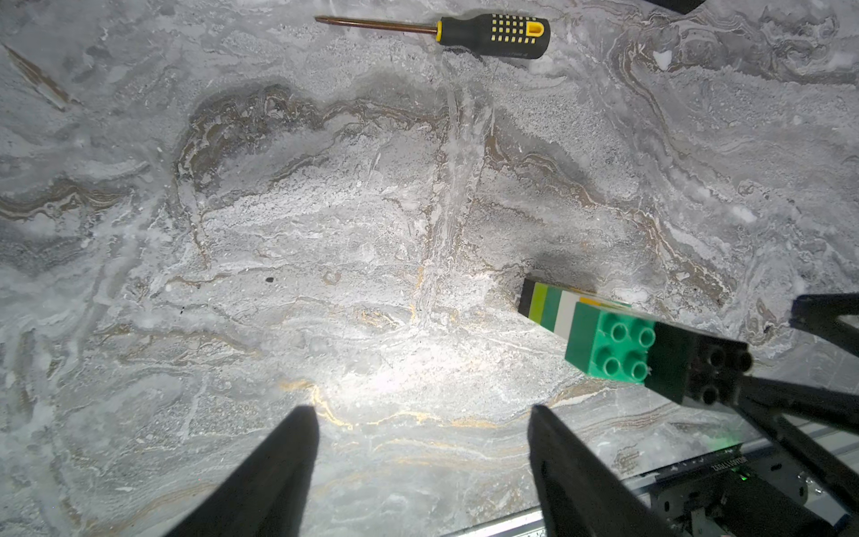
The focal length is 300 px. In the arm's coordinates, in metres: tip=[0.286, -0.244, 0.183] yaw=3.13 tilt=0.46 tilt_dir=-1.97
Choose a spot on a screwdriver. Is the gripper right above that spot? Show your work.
Screwdriver: at (492, 35)
Where the gripper would land: (387, 306)
Offset right in the image ≈ 0.083 m
Offset up in the image ≈ 0.207 m
Image right, in the arm's axes = (cos(yaw), sin(yaw)) = (cos(3.13), sin(3.13)) = (-1.000, 0.012)
Image up, in the arm's axes = (-sin(yaw), cos(yaw)) = (-0.012, -1.000)
Move = offset right * image right + offset up * image up = 0.083 * (-1.000, 0.012) + 0.207 * (-0.012, -1.000) = (-0.085, -0.206) m
Target = tip + move = (0.286, -0.244) + (-0.085, -0.206) = (0.201, -0.450) m
Length of the move = sqrt((-0.085)^2 + (-0.206)^2) = 0.223 m
Lined up (within 0.02 m)? 0.223 >= 0.02, so no
